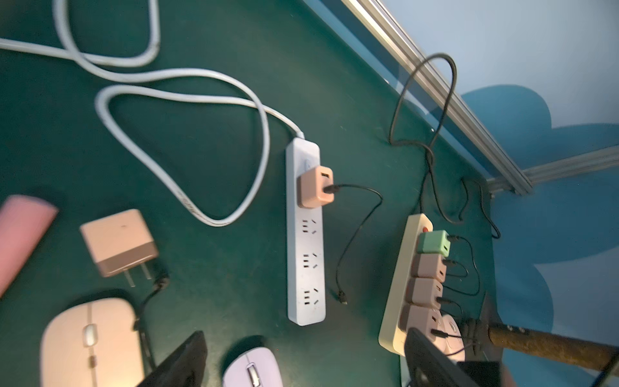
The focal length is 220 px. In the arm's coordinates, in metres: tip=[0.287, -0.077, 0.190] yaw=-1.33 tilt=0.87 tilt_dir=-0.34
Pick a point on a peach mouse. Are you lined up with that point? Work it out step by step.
Peach mouse: at (89, 341)
Where the gripper would land, going straight down: (218, 291)
Error right in the image ≈ -0.098 m
Error up in the image ≈ -0.026 m
Image right, in the arm's axes = (cos(yaw), sin(yaw)) = (cos(-1.33), sin(-1.33)) = (0.238, -0.971)
Image up, in the arm's axes = (-sin(yaw), cos(yaw)) = (0.971, 0.238)
Move = error right × image right + error up × image up = -0.098 × (0.238, -0.971) + (-0.026) × (0.971, 0.238) = (-0.049, 0.089) m
Goal = tip + move = (0.287, -0.077) + (-0.049, 0.089) = (0.238, 0.012) m
Length of the move = √((-0.049)² + 0.089²) = 0.102 m
Lined up (within 0.02 m)? 0.102 ≥ 0.02, so no
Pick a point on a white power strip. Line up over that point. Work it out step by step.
White power strip: at (304, 251)
Where the gripper would land, going straight down: (218, 291)
Error right in the image ≈ 0.093 m
Error up in the image ≈ 0.041 m
Image right, in the arm's axes = (cos(yaw), sin(yaw)) = (cos(-1.33), sin(-1.33)) = (0.238, -0.971)
Image up, in the arm's axes = (-sin(yaw), cos(yaw)) = (0.971, 0.238)
Move = error right × image right + error up × image up = 0.093 × (0.238, -0.971) + 0.041 × (0.971, 0.238) = (0.062, -0.081) m
Goal = tip + move = (0.287, -0.077) + (0.062, -0.081) = (0.349, -0.158) m
Length of the move = √(0.062² + (-0.081)²) = 0.102 m
Already lined up (within 0.02 m)? 0.102 ≥ 0.02, so no
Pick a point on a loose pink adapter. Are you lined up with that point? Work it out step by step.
Loose pink adapter: at (119, 242)
Where the gripper would land, going straight down: (218, 291)
Error right in the image ≈ -0.089 m
Error up in the image ≈ 0.045 m
Image right, in the arm's axes = (cos(yaw), sin(yaw)) = (cos(-1.33), sin(-1.33)) = (0.238, -0.971)
Image up, in the arm's axes = (-sin(yaw), cos(yaw)) = (0.971, 0.238)
Move = error right × image right + error up × image up = -0.089 × (0.238, -0.971) + 0.045 × (0.971, 0.238) = (0.023, 0.097) m
Goal = tip + move = (0.287, -0.077) + (0.023, 0.097) = (0.310, 0.020) m
Length of the move = √(0.023² + 0.097²) = 0.100 m
Lined up (within 0.02 m)? 0.100 ≥ 0.02, so no
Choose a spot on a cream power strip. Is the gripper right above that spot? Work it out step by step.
Cream power strip: at (398, 284)
Where the gripper would land, going straight down: (218, 291)
Error right in the image ≈ 0.295 m
Error up in the image ≈ -0.007 m, after correcting for the viewing angle (in raw pixels, the point is above the landing spot)
Image right, in the arm's axes = (cos(yaw), sin(yaw)) = (cos(-1.33), sin(-1.33)) = (0.238, -0.971)
Image up, in the arm's axes = (-sin(yaw), cos(yaw)) = (0.971, 0.238)
Move = error right × image right + error up × image up = 0.295 × (0.238, -0.971) + (-0.007) × (0.971, 0.238) = (0.063, -0.288) m
Goal = tip + move = (0.287, -0.077) + (0.063, -0.288) = (0.350, -0.365) m
Length of the move = √(0.063² + (-0.288)²) = 0.295 m
Lined up (within 0.02 m)? 0.295 ≥ 0.02, so no
